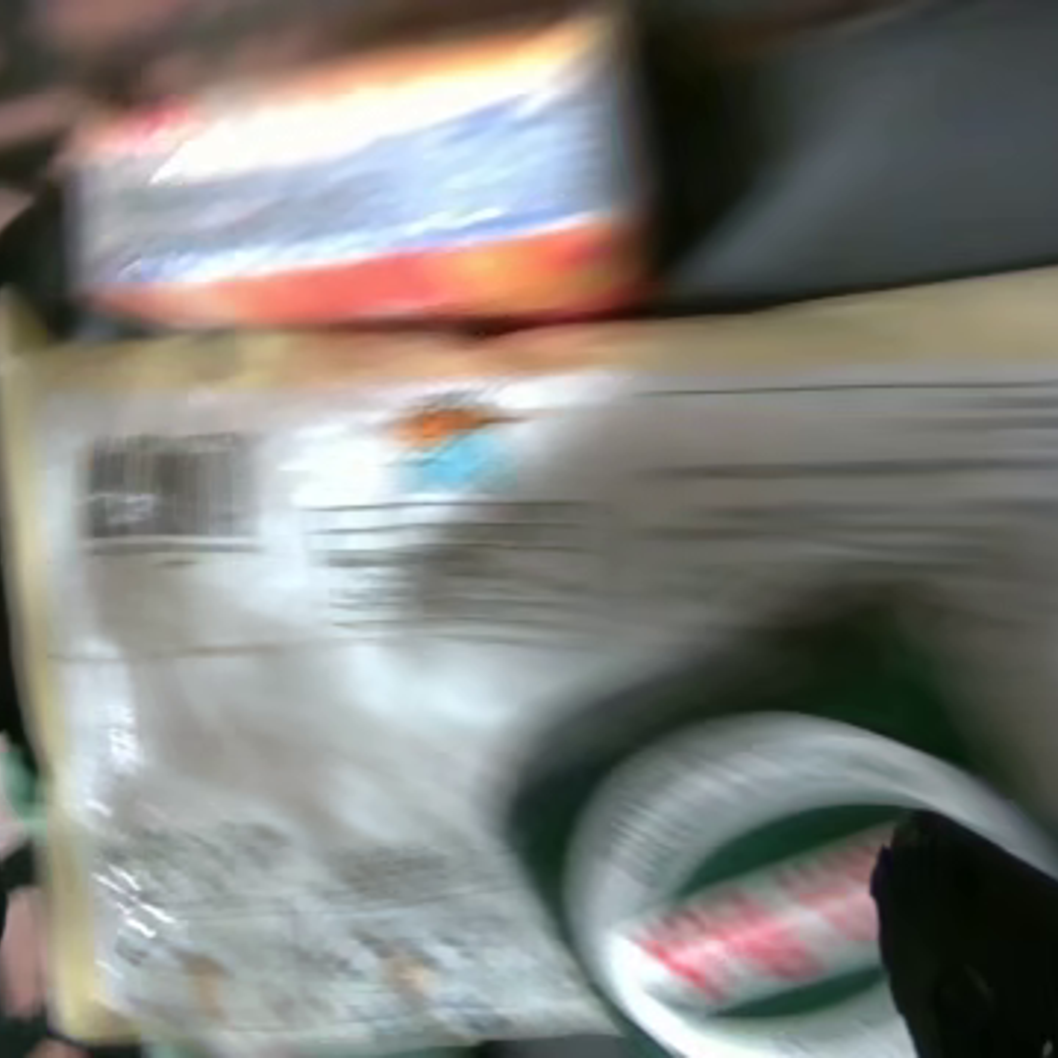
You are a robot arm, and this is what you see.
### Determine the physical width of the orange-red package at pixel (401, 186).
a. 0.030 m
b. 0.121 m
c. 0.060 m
a

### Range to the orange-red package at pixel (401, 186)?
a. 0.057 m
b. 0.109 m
b

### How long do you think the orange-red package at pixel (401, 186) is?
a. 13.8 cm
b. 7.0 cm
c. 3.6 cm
b

